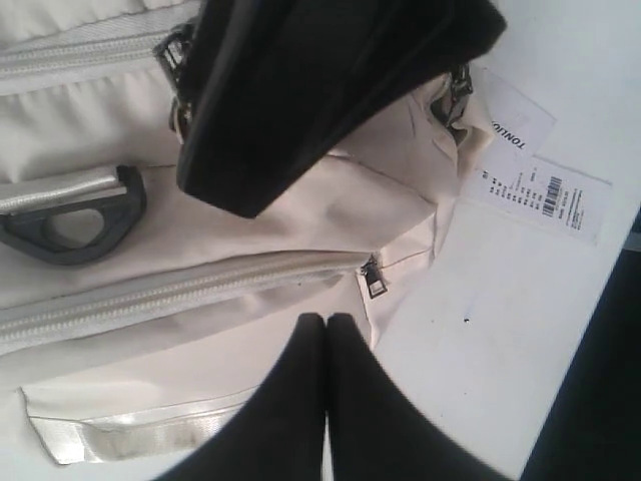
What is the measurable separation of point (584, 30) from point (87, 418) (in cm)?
44.3

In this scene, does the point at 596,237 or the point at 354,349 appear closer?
the point at 354,349

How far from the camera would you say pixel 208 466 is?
0.202ft

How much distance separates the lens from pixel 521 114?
0.374 metres

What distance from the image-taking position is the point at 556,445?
0.335 meters

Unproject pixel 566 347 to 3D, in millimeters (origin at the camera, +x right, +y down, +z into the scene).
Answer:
(172, 89, 346)

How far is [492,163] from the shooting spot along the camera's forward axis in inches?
14.39

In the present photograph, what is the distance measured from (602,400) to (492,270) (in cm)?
11.4

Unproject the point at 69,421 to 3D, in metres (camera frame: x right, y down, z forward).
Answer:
(-0.145, 0.118, 0.290)

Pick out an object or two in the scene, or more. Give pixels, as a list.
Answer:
- black D-ring (70, 225)

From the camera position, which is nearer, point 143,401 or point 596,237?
point 143,401

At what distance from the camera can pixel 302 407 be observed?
0.253 feet

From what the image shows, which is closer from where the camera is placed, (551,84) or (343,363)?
(343,363)

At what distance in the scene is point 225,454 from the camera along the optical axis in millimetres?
64

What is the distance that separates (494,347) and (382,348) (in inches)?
3.06

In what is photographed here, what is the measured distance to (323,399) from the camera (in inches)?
3.48

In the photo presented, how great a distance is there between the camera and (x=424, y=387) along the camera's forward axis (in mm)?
339

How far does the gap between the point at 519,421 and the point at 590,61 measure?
0.897 feet
